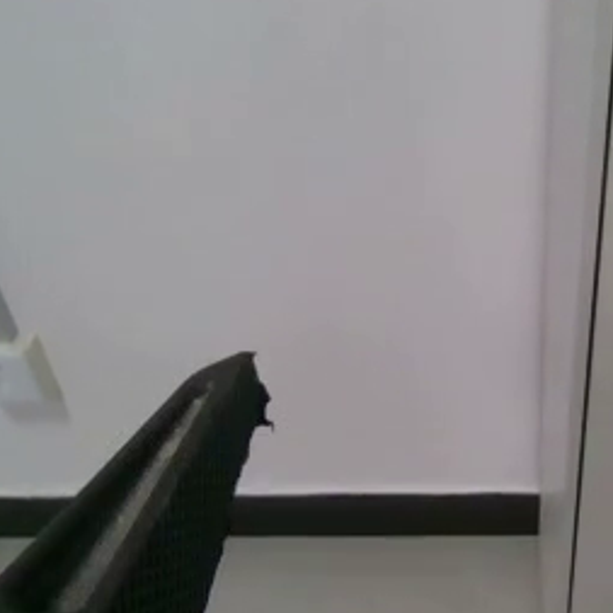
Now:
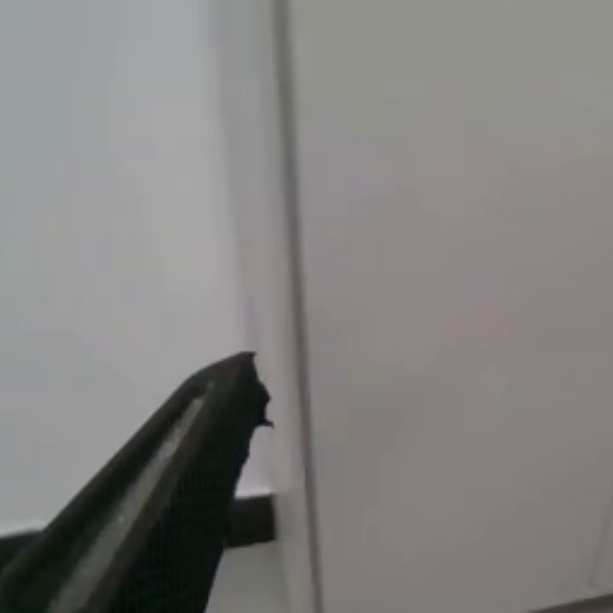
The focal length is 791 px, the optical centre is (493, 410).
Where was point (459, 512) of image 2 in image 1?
out of view
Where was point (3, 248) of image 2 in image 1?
[370, 264]
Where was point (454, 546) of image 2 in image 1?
out of view
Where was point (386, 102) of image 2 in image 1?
out of view
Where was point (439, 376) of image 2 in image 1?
out of view
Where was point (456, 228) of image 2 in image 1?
out of view
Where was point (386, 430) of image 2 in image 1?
out of view
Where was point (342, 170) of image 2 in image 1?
out of view
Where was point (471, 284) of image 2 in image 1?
out of view
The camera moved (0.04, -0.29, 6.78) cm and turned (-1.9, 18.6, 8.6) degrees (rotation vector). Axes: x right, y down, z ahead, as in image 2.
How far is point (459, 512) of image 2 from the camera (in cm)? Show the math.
Same point in image 1: out of view, so can't triangulate
Depth ≈ 51.5 cm
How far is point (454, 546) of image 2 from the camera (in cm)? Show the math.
Same point in image 1: out of view, so can't triangulate
Depth ≈ 53.6 cm
